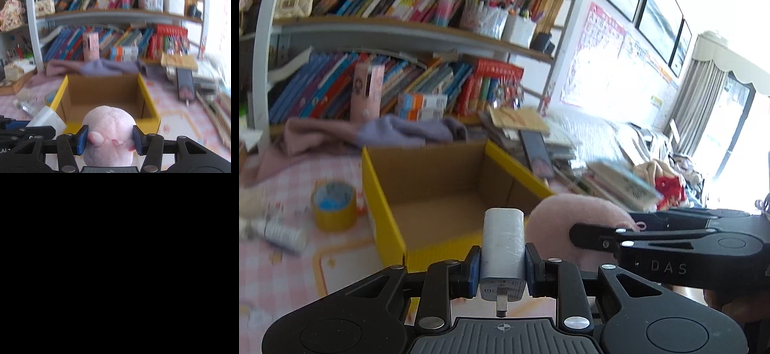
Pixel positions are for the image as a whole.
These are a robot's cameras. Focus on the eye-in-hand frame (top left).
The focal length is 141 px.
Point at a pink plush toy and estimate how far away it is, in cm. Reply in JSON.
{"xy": [108, 135], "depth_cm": 11.7}
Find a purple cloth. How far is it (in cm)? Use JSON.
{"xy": [106, 66], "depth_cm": 67.5}
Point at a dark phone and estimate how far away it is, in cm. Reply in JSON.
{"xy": [185, 84], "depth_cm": 52.0}
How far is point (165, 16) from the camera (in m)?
0.62
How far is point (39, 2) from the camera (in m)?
0.55
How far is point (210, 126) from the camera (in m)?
0.39
